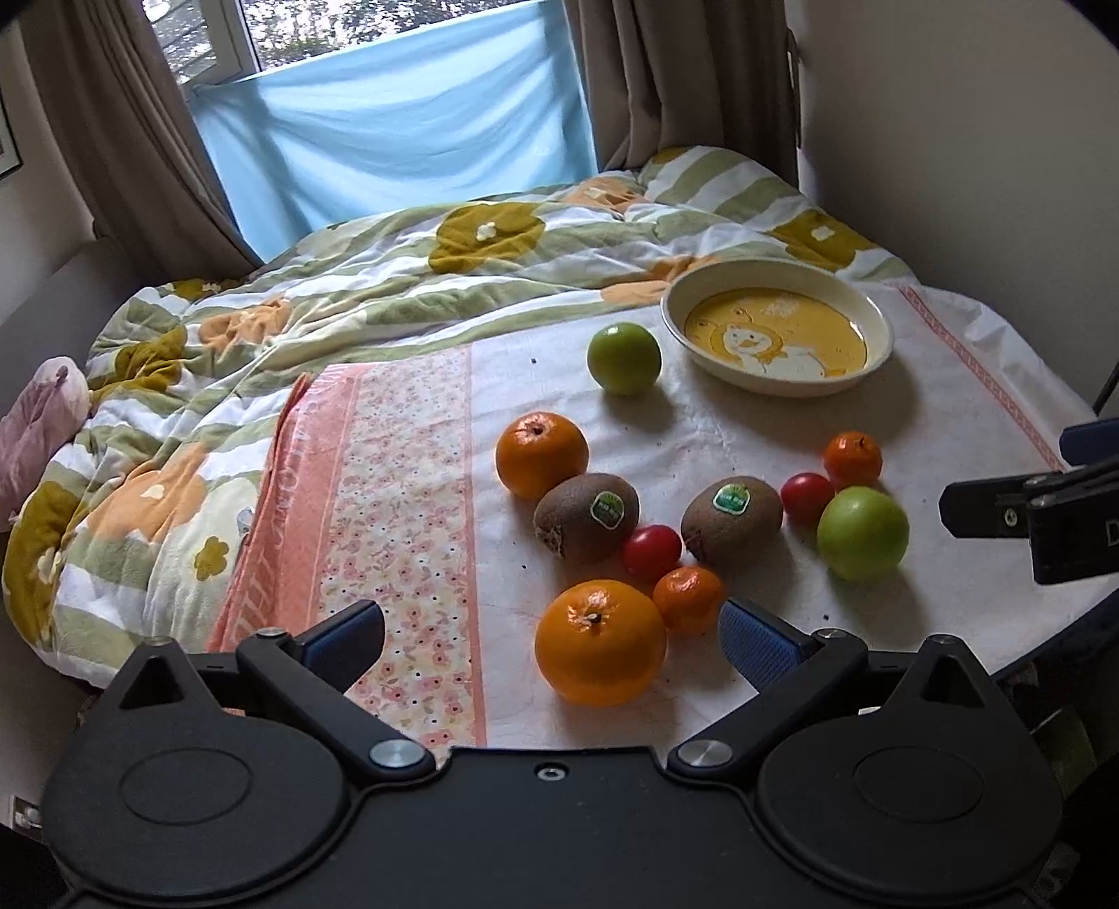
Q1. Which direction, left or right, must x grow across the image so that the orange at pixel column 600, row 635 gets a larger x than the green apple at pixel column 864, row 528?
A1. left

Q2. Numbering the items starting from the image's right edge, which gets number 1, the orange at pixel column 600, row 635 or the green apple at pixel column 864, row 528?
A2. the green apple

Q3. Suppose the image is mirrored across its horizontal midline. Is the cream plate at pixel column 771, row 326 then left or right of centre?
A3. right

